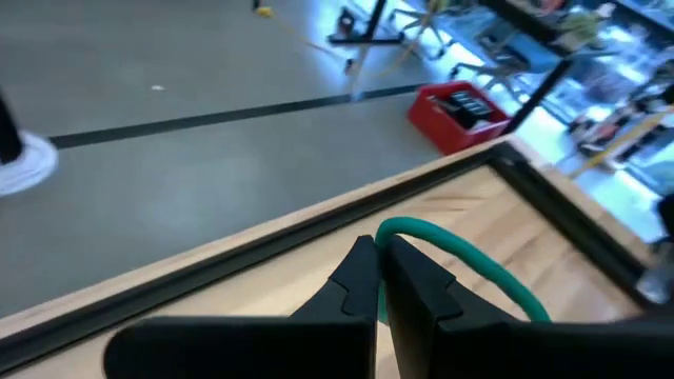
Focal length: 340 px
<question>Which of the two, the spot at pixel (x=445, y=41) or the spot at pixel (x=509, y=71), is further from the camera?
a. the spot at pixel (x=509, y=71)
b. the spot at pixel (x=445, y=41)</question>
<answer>b</answer>
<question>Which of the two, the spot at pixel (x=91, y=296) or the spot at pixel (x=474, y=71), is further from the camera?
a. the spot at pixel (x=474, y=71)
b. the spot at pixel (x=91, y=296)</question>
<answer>a</answer>
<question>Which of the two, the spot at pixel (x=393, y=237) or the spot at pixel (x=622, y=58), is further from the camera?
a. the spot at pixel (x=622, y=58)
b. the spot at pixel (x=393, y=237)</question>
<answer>a</answer>
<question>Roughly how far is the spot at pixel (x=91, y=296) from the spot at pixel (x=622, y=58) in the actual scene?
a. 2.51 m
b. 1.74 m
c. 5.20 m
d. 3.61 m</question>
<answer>d</answer>
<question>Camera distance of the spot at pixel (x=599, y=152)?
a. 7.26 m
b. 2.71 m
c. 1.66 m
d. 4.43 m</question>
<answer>b</answer>
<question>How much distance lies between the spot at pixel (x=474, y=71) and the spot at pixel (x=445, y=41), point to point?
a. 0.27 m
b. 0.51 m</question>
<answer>b</answer>
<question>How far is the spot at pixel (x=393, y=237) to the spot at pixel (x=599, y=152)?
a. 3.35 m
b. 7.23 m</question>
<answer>a</answer>
